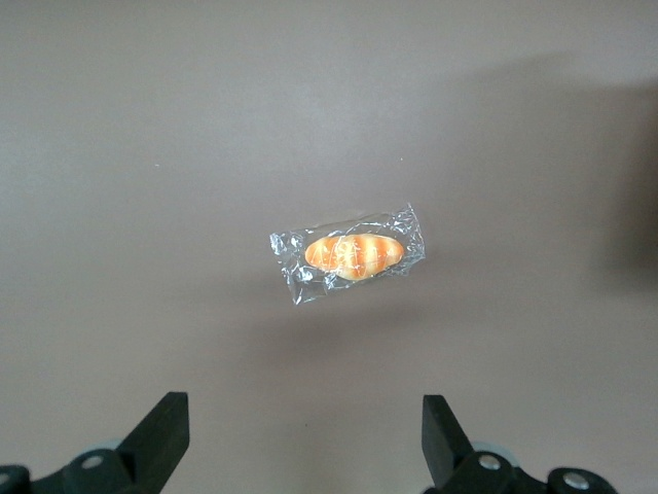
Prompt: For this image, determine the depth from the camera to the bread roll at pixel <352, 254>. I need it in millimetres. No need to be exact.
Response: roughly 531 millimetres

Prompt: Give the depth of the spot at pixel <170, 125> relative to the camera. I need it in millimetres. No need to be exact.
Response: roughly 528 millimetres

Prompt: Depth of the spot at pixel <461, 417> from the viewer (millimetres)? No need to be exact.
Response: roughly 596 millimetres

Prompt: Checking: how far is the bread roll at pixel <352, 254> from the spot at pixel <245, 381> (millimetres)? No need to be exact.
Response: roughly 247 millimetres

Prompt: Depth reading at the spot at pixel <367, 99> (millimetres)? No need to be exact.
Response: roughly 525 millimetres

